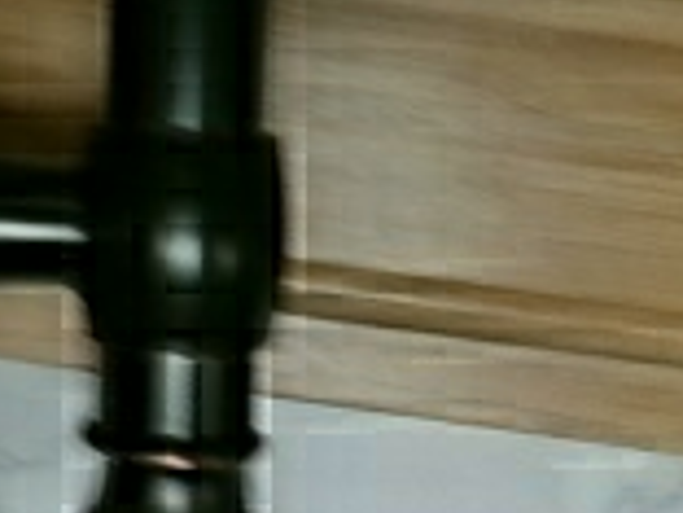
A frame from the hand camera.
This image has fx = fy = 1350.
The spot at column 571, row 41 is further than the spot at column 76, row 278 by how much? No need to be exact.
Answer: 62 mm
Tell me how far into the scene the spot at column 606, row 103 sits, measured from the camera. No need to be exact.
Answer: 233 mm
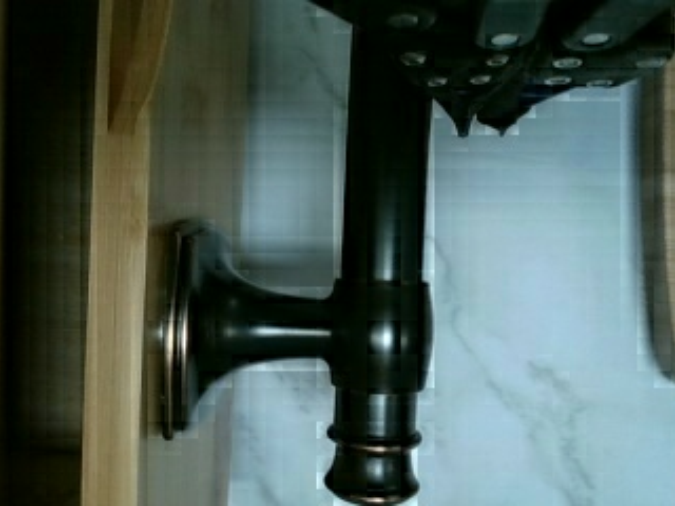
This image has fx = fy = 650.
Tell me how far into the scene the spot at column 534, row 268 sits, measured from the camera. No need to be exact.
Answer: 248 mm
